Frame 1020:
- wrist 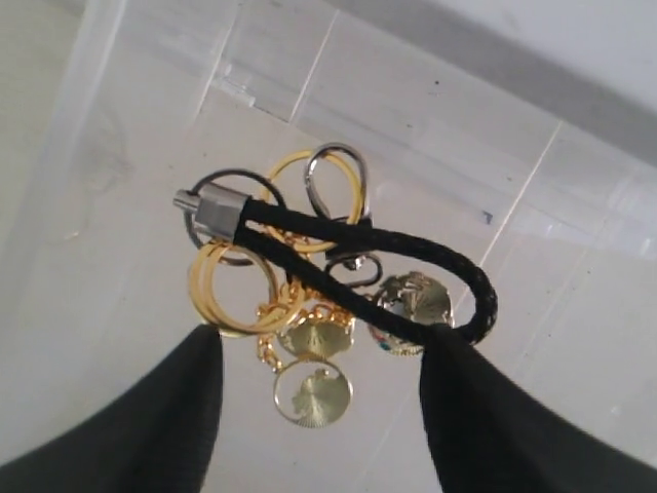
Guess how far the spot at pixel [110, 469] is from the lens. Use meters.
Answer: 0.06m
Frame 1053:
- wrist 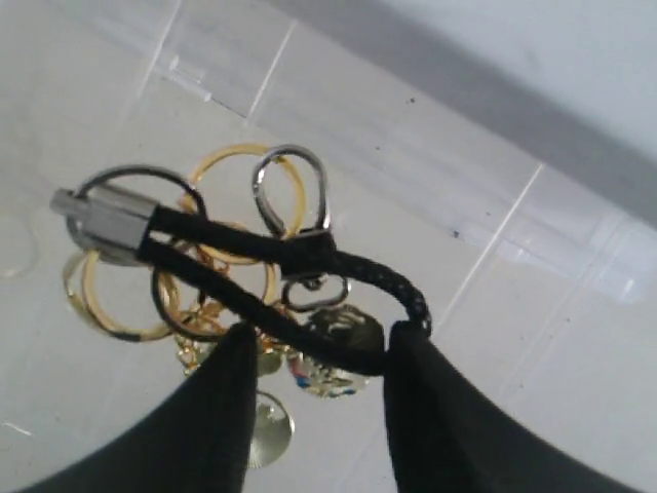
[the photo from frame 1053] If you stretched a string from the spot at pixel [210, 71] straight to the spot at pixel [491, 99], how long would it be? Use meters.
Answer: 0.15m
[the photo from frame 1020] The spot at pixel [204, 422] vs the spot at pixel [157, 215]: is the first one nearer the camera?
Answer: yes
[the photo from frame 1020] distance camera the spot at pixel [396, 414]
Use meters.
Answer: 0.31m
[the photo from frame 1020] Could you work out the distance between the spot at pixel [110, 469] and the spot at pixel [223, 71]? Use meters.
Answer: 0.27m
